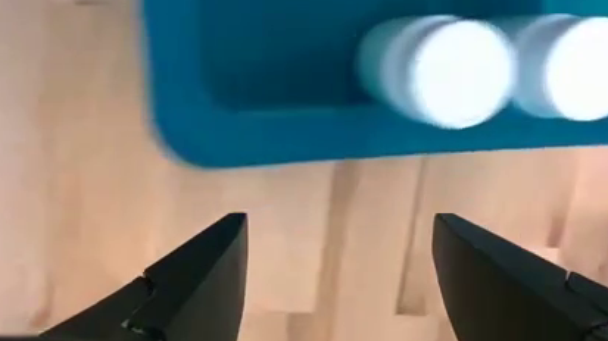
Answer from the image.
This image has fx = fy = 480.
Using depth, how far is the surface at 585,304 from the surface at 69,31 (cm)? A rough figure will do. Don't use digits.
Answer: twenty-one centimetres
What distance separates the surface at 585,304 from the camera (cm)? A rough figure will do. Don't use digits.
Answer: seven centimetres
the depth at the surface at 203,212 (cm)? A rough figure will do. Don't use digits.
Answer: twenty-three centimetres
